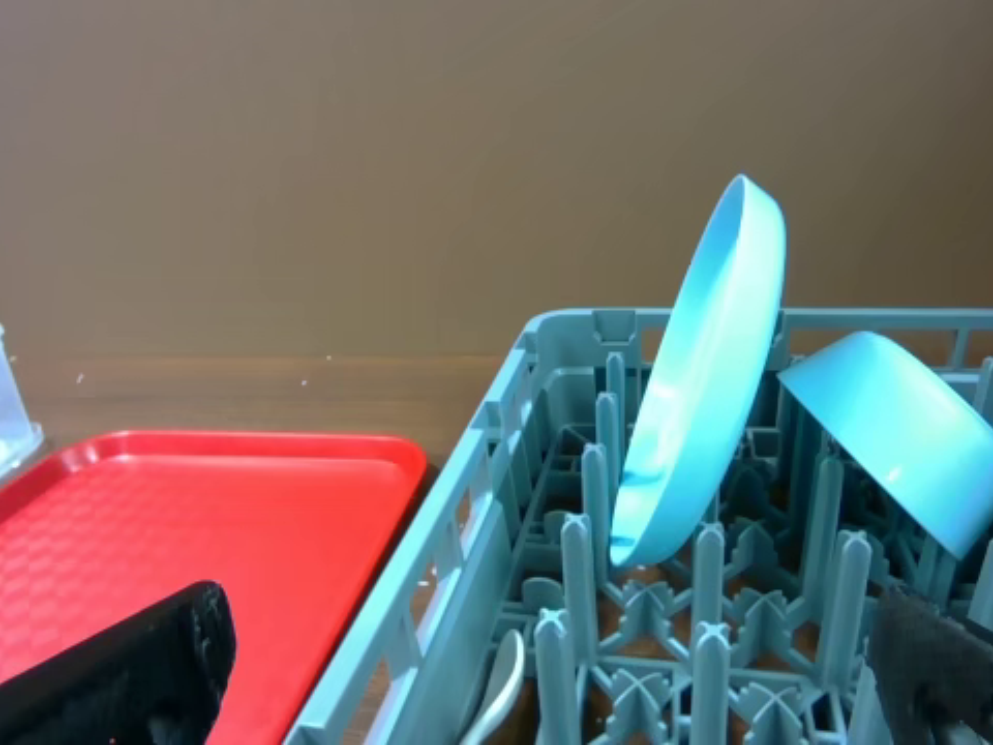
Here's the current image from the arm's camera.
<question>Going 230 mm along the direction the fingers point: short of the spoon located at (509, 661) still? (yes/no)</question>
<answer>No.</answer>
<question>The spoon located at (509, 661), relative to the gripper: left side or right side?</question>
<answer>I'm going with left.</answer>
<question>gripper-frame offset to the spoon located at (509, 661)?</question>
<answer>It's 19 mm left, 162 mm down and 138 mm forward.</answer>
